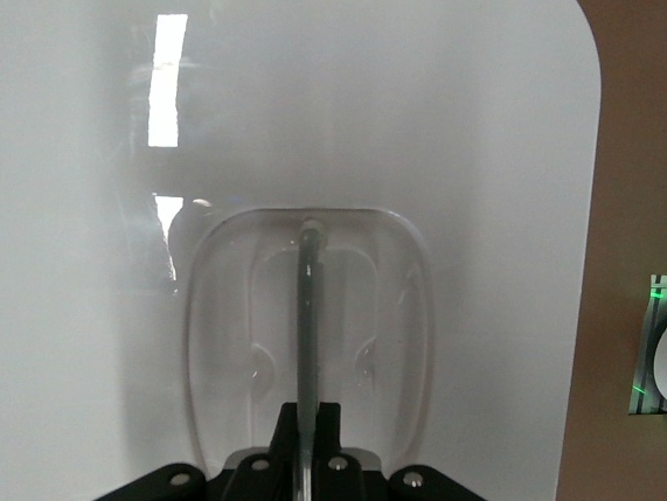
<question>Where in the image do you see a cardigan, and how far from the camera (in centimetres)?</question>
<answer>I can't find the cardigan in this picture.</answer>
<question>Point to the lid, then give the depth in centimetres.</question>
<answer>(369, 290), 18.0 cm</answer>
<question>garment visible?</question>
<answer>no</answer>
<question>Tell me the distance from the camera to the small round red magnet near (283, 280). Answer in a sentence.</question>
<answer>I can't tell, because I don't see any small round red magnet.</answer>
